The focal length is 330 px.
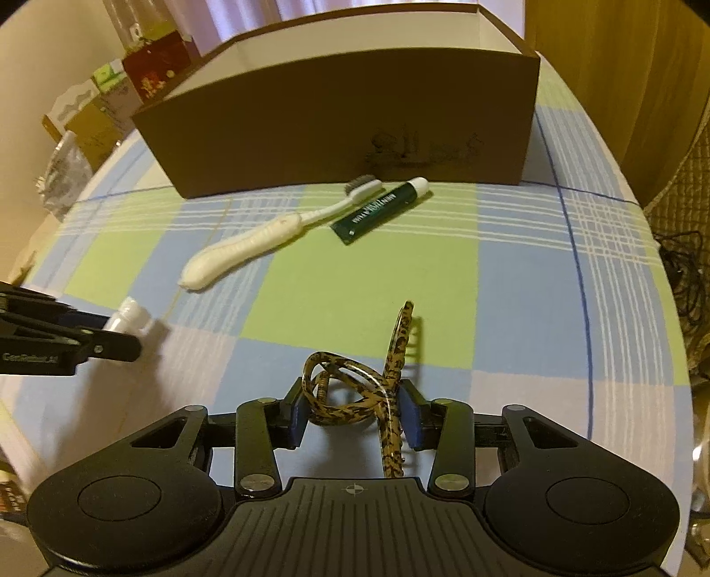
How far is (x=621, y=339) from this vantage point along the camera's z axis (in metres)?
0.162

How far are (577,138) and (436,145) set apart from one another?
0.197 m

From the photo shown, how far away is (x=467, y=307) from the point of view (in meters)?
0.197

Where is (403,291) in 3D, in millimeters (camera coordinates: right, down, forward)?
(32, -10, 211)

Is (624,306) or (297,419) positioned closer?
(297,419)

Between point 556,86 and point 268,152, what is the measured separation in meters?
0.424

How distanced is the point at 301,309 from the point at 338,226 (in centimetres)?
7.0

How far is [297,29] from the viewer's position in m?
0.327

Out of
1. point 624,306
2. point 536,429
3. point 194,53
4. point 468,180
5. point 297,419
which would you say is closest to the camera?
point 536,429

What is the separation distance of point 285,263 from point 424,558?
0.732 ft

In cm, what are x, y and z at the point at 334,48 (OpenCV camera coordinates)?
(-2.6, -35.2, 35.2)

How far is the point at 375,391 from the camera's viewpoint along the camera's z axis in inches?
5.21

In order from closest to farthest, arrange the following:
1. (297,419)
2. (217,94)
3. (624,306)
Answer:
(297,419), (624,306), (217,94)

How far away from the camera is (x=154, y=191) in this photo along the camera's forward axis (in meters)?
0.354

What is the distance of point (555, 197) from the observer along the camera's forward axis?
231mm

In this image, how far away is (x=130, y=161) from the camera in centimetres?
43.5

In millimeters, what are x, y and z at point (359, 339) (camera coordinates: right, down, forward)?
(4, 20, 199)

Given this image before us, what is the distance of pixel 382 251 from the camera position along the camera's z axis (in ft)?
0.759

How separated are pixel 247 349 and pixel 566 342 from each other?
20.1 centimetres

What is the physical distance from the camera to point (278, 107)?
0.216 meters

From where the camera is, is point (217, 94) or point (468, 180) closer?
point (217, 94)

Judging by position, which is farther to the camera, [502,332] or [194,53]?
[194,53]

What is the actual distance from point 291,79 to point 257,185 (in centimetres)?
11.9
